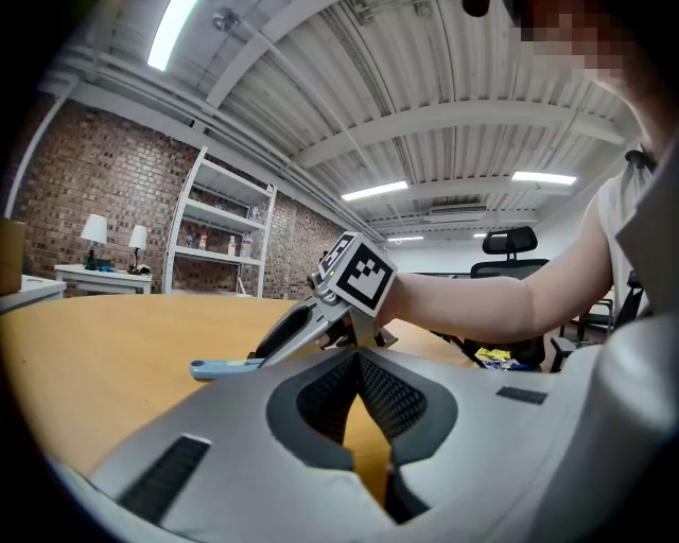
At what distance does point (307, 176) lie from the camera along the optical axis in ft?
7.82

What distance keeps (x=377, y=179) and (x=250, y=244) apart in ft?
7.91

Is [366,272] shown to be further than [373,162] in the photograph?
No

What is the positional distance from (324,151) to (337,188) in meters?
1.31

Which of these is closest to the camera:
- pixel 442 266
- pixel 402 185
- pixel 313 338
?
pixel 313 338

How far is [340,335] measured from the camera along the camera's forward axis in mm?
173

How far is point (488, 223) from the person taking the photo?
12.321ft

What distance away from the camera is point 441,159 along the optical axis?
224.7 centimetres

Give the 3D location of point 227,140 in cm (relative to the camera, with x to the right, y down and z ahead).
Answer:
(-169.7, -171.4, 151.2)

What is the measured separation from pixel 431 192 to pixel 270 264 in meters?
3.31

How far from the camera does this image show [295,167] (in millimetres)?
2134

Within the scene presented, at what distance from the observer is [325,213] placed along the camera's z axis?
358.6 cm

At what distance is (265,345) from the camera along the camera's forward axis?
16.9 centimetres

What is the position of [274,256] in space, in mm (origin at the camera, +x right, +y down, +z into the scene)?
(-1269, -162, 2456)

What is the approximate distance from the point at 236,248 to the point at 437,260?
201.95 inches

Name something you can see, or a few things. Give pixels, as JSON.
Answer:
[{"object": "handle", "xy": [225, 368]}]

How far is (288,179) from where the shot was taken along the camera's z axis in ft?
8.55

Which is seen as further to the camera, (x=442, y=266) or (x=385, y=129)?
(x=442, y=266)
